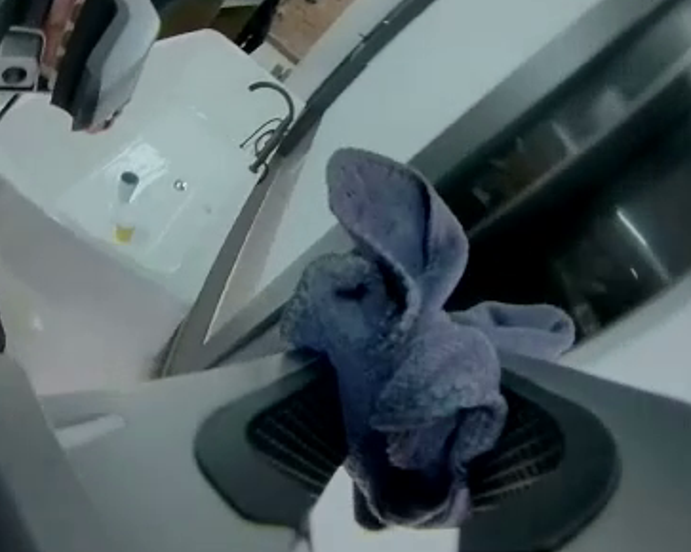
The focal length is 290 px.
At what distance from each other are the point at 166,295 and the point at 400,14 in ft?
5.55

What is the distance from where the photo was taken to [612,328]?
0.354 ft

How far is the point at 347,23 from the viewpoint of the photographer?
73.48 inches

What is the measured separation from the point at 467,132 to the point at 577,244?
0.379 feet

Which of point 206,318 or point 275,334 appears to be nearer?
point 275,334

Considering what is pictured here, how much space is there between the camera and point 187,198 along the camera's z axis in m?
1.20

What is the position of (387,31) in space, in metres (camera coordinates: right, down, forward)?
(0.177, -1.352, 1.226)

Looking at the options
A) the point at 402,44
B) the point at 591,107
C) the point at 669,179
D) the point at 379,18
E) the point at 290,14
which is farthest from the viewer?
the point at 290,14

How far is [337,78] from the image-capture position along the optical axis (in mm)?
1469

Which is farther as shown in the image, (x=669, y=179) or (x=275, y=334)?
(x=275, y=334)

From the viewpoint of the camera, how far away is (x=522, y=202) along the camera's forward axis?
140mm

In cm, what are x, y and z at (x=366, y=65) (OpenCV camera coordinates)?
(7.4, -119.6, 137.0)

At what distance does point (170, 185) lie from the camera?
1196 millimetres

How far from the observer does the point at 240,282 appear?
113.1 cm

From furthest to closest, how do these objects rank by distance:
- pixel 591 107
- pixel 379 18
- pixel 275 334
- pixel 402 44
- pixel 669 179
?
pixel 379 18 → pixel 402 44 → pixel 275 334 → pixel 591 107 → pixel 669 179

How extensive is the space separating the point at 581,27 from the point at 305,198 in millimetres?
866

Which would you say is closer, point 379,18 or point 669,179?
point 669,179

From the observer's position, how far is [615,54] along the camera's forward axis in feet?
0.31

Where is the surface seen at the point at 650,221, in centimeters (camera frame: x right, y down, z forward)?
(15.4, -1.9, 9.5)

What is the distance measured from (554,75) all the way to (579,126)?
0.05 metres

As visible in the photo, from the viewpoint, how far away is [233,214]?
916 millimetres

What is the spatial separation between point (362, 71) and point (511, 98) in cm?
158.2

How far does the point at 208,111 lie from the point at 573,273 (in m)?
1.80
